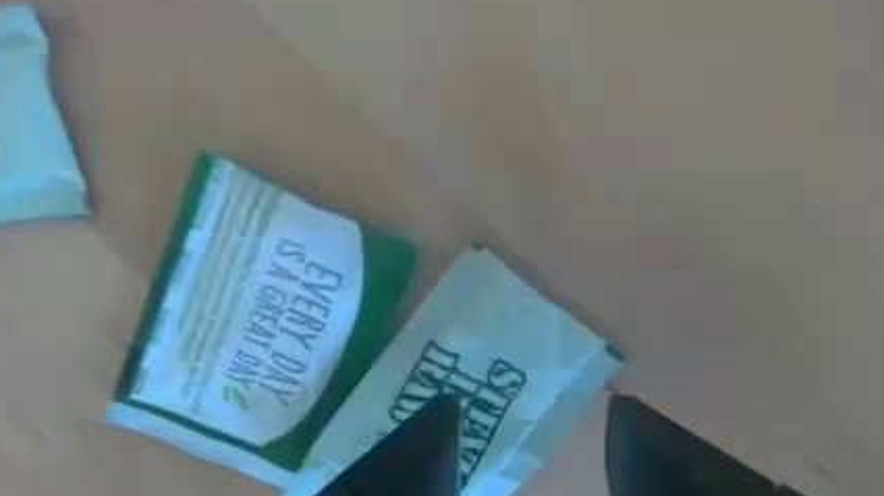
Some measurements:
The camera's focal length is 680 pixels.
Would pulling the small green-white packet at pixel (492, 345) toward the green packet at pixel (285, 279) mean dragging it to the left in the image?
yes
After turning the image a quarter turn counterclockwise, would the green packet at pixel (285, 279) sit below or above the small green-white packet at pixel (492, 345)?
below
